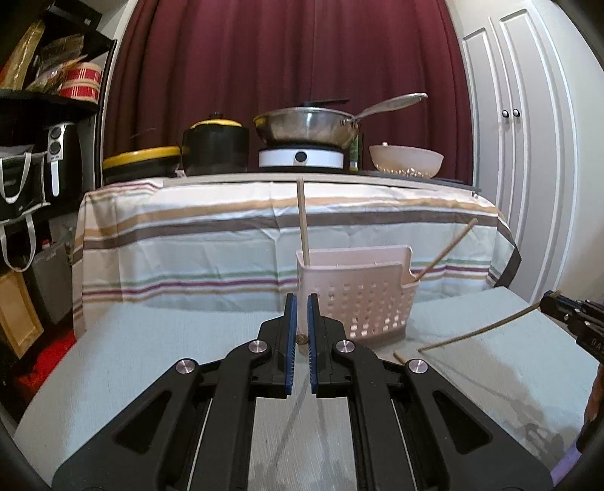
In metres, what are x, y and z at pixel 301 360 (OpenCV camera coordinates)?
(0.000, 0.170, 0.311)

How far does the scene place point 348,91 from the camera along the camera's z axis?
87.0cm

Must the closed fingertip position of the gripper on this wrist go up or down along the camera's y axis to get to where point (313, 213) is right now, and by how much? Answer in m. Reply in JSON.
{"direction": "up", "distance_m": 0.097}

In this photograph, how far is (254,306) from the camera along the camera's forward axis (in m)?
0.533

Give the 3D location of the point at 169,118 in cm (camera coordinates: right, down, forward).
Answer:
(-60.9, -57.8, 82.9)

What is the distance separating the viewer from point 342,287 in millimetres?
290

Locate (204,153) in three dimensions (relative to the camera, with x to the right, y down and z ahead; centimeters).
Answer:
(-27.8, -25.8, 58.8)

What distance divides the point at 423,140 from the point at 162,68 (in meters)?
1.311

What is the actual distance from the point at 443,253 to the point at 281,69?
1023mm

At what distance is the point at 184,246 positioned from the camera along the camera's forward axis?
482mm

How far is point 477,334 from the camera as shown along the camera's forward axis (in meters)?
0.323

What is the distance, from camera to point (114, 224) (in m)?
0.477

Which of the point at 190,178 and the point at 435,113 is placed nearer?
the point at 190,178

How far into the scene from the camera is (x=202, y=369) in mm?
68

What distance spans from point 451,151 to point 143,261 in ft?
3.915

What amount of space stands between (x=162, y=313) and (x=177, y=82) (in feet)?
3.299

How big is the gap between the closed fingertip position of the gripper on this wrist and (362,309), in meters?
0.204

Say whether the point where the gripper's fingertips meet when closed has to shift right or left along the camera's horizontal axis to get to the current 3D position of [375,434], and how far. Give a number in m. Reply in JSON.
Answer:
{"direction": "right", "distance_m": 0.018}

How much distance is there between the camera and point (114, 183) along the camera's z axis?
52.1cm

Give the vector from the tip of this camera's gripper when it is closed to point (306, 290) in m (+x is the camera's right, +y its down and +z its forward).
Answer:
(0.006, 0.024, 0.161)

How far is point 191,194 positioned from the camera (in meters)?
0.477

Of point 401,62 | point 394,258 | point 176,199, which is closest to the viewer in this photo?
point 394,258

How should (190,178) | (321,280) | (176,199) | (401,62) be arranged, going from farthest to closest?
(401,62) → (190,178) → (176,199) → (321,280)

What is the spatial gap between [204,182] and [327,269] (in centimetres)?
41.1

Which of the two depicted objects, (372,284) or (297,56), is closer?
(372,284)

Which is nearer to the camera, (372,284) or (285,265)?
(372,284)

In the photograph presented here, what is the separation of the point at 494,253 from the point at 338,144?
1.856 feet
